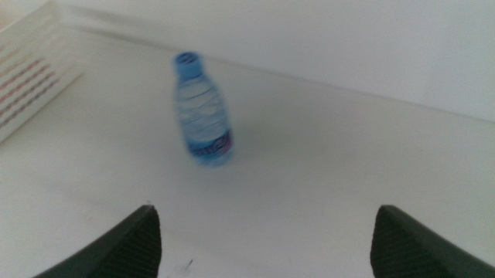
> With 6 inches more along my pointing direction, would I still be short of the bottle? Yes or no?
Yes.
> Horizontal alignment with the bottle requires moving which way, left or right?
Left.
